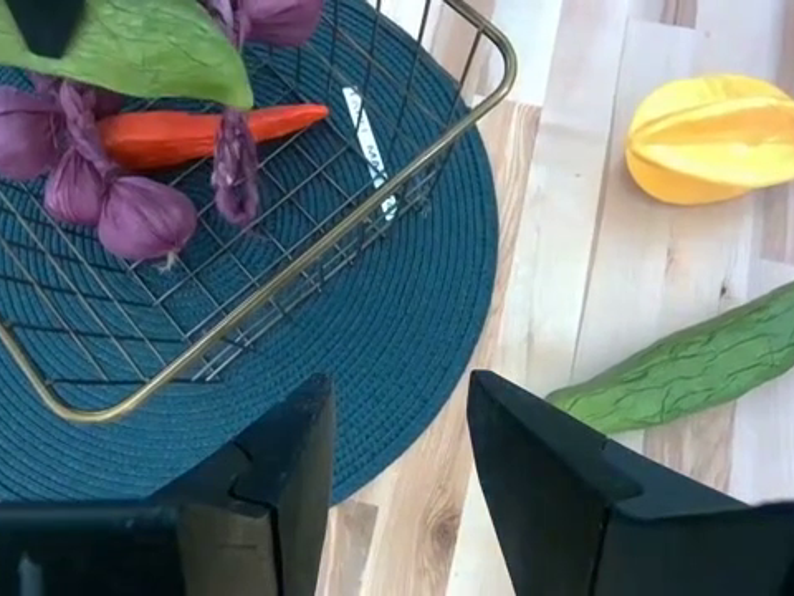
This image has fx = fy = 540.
To pan the camera from the green cucumber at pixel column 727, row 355 toward the carrot, which way should it turn, right or left? Answer in JSON.
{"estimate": "left"}
Where, right or left, would the green cucumber be in a left-right mirrored copy of the picture? Answer in JSON.
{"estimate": "left"}
Zoomed in at the top of this image and scrolling down, which of the green cucumber or the carrot comes into view first? Answer in JSON.
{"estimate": "the carrot"}
Going to the carrot and then back again, does the gripper move leftward first, in the camera's view? Answer in JSON.
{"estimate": "yes"}
For the basket at pixel column 144, row 356 to come early in a sideways sweep across the picture, which side should the sweep start on, right or left? Answer in JSON.
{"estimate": "left"}
